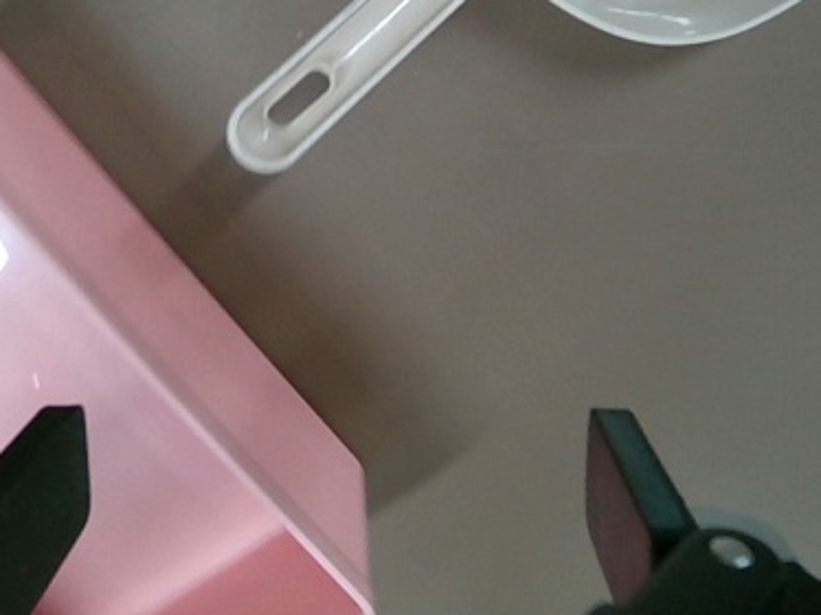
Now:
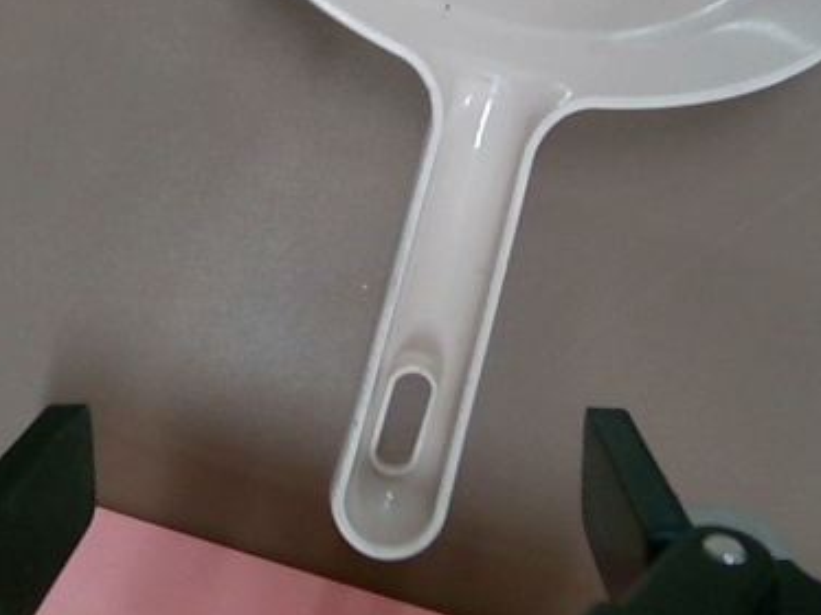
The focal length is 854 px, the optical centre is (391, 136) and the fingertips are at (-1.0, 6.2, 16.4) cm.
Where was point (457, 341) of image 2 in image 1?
[357, 74]
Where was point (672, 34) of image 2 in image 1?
out of view
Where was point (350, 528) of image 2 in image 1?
[234, 134]
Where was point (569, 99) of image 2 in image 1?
out of view
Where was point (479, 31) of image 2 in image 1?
out of view
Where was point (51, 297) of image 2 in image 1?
out of view
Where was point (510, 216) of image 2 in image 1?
[431, 23]
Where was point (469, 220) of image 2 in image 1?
[409, 10]
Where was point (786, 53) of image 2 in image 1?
[662, 29]
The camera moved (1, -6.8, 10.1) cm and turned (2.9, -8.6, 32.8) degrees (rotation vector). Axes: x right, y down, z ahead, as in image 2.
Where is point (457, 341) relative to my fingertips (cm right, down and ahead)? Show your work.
Same point in image 1: (357, 74)
Lens distortion: small
With the camera's turn undone = (357, 74) rotated by (-2.9, 8.6, -32.8) degrees = (462, 107)
Shift in y = 107 - 341 = -234 px
Pixels from centre = 107 - 136 = -29 px
Depth = (focal length × move down - pixels from centre × move ahead) / shift = (854 × (-6.8) - (-29) × 10.1) / (-234) = (-5807.2 - (-292.9)) / (-234) = -5514.3 / (-234) = 23.6 cm
Right of the camera = (x - centre x) × depth / focal length = (457 - 391) × 23.6 / 854 = 1.8 cm
Down from the camera = (y - centre y) × depth / focal length = (341 - 136) × 23.6 / 854 = 5.7 cm
Offset = (right, down, depth) - fingertips = (1.8, 5.7, 23.6) - (-1.0, 6.2, 16.4) = (2.8, -0.5, 7.2) cm
Between the fingers? no
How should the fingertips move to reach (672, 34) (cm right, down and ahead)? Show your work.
Same point in image 1: out of view, so can't triangulate
Depth by eye ≈ 27.7 cm
Right of the camera = (x - centre x) × depth / focal length = (672 - 391) × 27.7 / 854 = 9.1 cm
Down from the camera = (y - centre y) × depth / focal length = (34 - 136) × 27.7 / 854 = -3.3 cm
Offset = (right, down, depth) - fingertips = (9.1, -3.3, 27.7) - (-1.0, 6.2, 16.4) = (10.1, -9.5, 11.3) cm
Between the fingers? no
